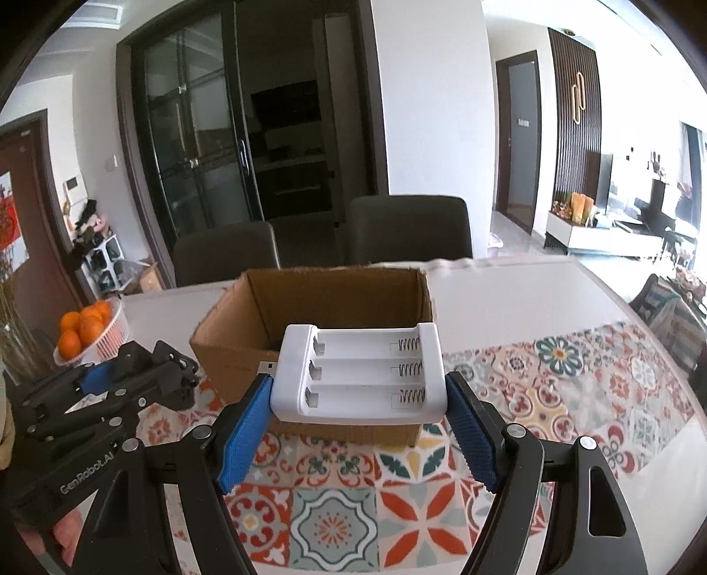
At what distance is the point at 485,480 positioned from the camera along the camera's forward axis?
0.201 feet

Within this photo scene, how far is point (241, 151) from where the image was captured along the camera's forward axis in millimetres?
1239

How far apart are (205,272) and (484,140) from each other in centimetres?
143.1

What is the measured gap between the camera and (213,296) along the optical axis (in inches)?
23.89

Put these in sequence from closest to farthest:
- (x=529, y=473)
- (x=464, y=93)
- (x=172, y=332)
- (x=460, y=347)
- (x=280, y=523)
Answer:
(x=529, y=473), (x=280, y=523), (x=460, y=347), (x=172, y=332), (x=464, y=93)

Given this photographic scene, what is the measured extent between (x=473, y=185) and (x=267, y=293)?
54.03 inches

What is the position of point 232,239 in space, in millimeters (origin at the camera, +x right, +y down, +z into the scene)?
(-343, -180, 677)

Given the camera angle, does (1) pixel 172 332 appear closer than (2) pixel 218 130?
Yes

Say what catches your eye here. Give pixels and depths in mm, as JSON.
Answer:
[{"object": "patterned tile cloth", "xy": [575, 385], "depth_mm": 304}, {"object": "white USB battery charger", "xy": [360, 374], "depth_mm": 119}]

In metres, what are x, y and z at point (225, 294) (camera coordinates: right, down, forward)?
(-0.161, -0.012, 0.304)

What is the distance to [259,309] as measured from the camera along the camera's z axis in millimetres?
382

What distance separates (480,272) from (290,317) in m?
0.440

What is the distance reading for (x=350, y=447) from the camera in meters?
0.293

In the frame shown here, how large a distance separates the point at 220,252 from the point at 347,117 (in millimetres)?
1124

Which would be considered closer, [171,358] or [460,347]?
[171,358]

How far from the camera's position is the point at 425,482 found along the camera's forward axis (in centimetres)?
24.7

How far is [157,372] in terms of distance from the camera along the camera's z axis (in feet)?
0.404

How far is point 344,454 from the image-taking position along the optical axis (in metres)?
0.287
